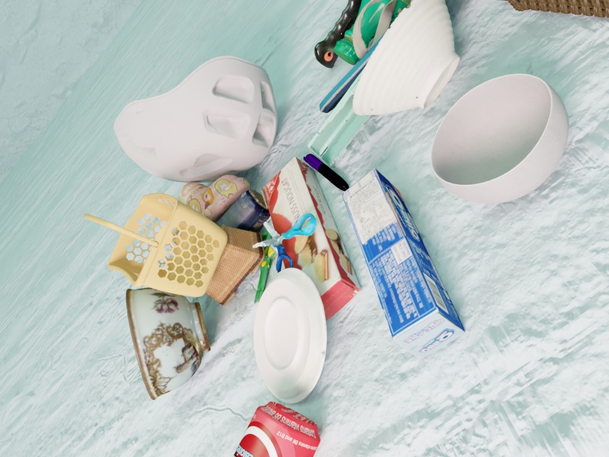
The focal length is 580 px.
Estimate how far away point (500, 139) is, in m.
0.549
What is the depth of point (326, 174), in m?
0.825
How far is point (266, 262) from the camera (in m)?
0.826
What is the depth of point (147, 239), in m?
0.752
